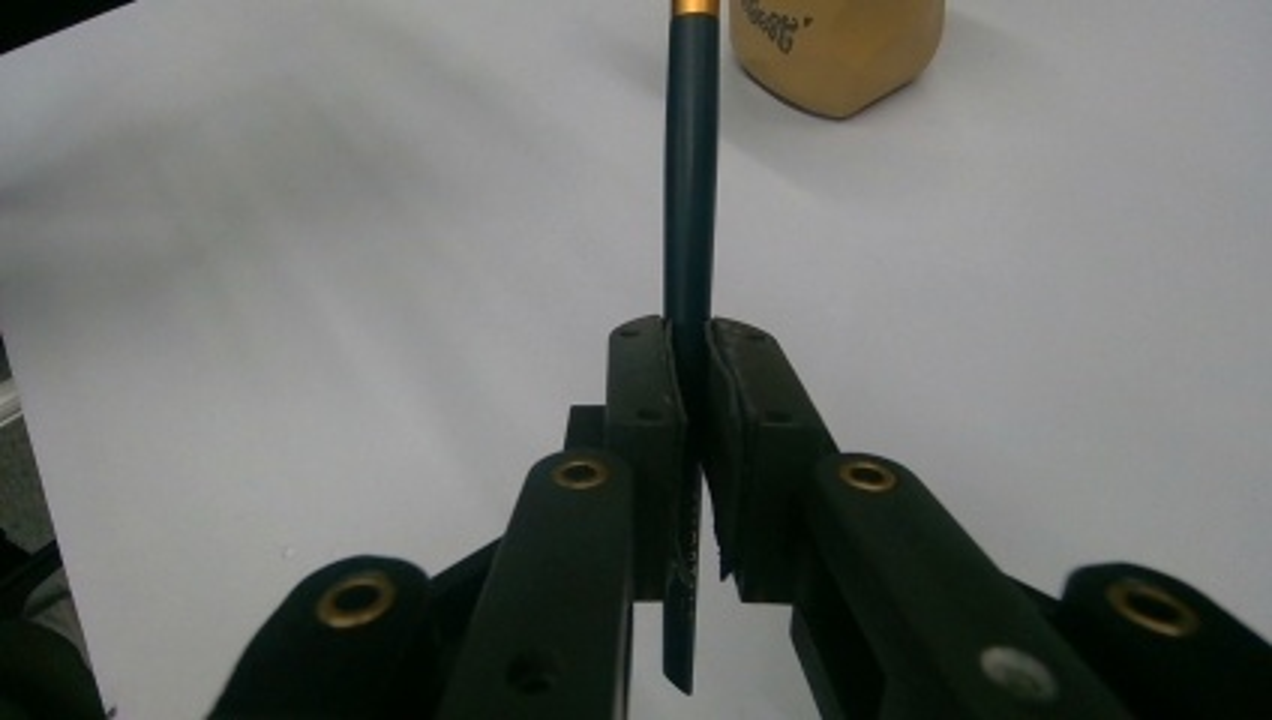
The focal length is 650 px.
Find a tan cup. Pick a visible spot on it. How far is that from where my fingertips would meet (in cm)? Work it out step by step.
Where the fingertips would meet: at (686, 397), depth ≈ 11.2 cm
Tan cup: at (832, 52), depth ≈ 23.2 cm
Ahead = object depth − fingertip depth = 23.2 − 11.2 = 12.0 cm
Right of the fingertips ≈ 6.2 cm
Down from the fingertips ≈ -11.6 cm
Total distance = √(ahead² + right² + down²) = √(12.0² + 6.2² + (-11.6)²) = 17.8 cm
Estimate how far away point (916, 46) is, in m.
0.24
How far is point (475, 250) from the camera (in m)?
0.24
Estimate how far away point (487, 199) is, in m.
0.26
